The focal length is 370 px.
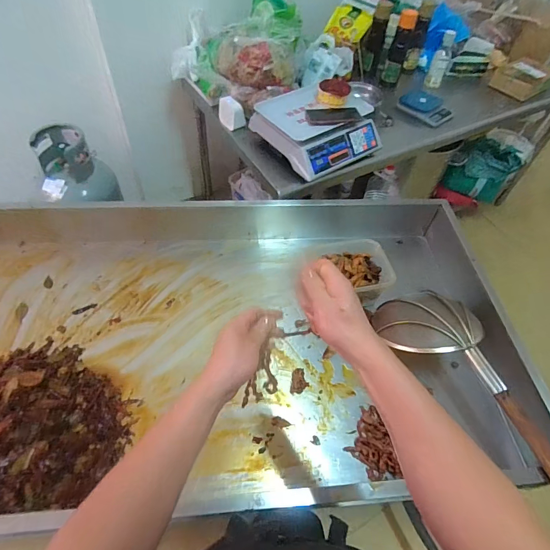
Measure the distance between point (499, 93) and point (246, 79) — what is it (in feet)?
3.279

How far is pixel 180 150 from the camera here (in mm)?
1537

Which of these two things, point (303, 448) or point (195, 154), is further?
point (195, 154)

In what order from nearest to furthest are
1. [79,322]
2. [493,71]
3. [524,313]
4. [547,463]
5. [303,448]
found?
[547,463] → [303,448] → [79,322] → [493,71] → [524,313]

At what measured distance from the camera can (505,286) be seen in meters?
1.910

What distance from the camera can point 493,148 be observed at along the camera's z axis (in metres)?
1.691

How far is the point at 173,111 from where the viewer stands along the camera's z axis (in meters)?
1.426

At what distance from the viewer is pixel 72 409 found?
0.781m

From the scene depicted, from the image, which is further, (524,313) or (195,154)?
(524,313)

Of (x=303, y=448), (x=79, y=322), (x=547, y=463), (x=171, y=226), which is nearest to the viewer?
(x=547, y=463)

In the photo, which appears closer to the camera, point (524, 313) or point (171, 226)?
point (171, 226)

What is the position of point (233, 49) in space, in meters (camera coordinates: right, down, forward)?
(-0.118, -0.641, 1.046)

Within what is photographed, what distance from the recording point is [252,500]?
0.751 metres

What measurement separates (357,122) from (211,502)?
101.9cm

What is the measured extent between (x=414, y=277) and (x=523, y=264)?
1109 millimetres

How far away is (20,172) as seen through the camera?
1397 mm

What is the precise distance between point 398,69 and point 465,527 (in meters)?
1.418

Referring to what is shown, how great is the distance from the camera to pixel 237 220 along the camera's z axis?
1.148 meters

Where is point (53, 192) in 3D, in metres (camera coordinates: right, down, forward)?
(-0.717, -0.267, 1.191)

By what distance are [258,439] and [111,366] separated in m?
0.385

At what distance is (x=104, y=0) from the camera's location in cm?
108.4

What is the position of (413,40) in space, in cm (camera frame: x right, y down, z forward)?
(49.6, -83.6, 131.6)

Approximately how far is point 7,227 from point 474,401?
1.267 m
